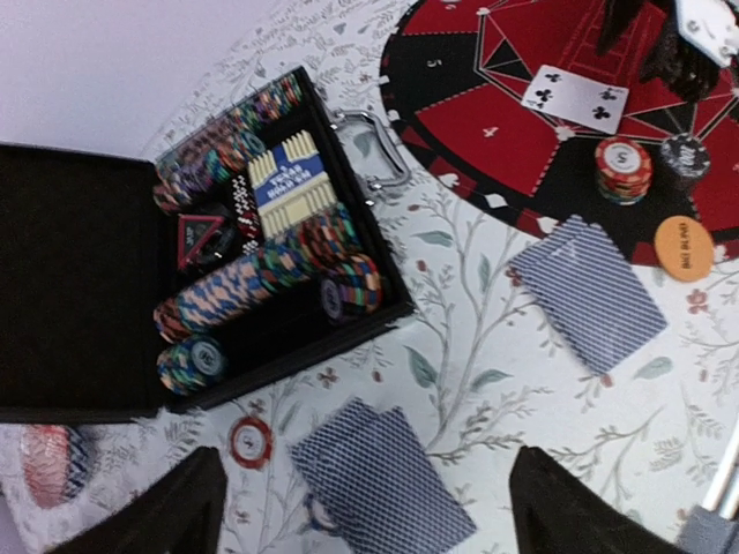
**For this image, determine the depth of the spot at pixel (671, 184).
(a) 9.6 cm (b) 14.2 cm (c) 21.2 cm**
(c)

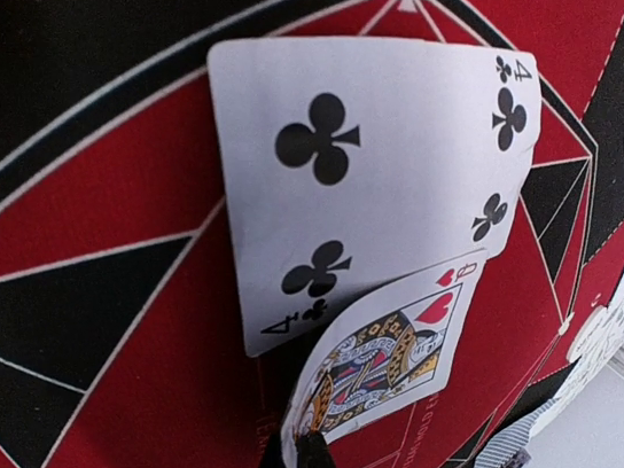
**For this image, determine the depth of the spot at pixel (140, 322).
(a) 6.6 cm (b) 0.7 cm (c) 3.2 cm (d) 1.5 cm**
(a)

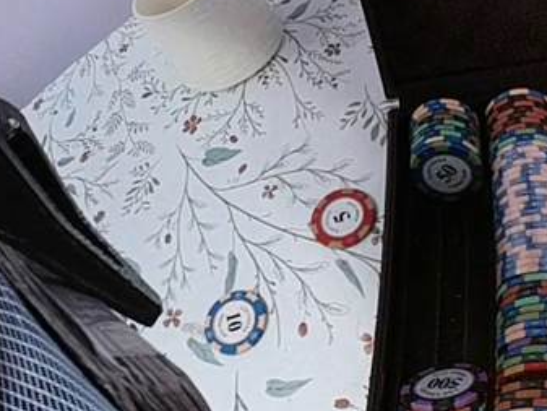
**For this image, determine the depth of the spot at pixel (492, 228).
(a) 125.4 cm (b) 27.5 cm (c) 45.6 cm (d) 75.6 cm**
(b)

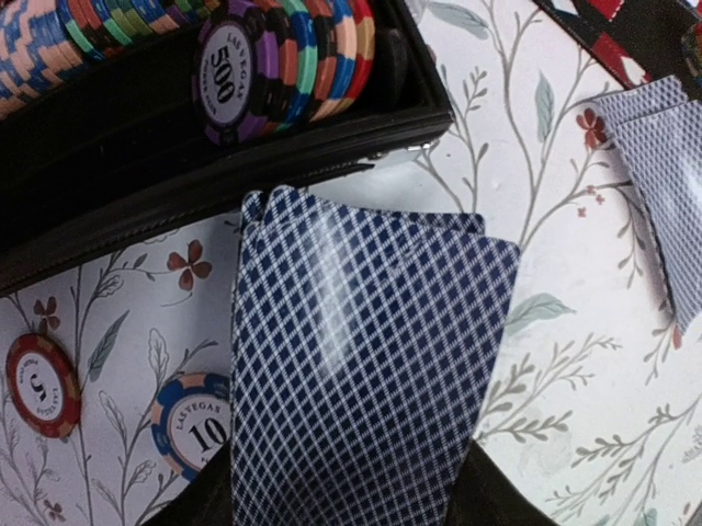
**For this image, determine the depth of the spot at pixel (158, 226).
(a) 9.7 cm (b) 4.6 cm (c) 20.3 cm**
(a)

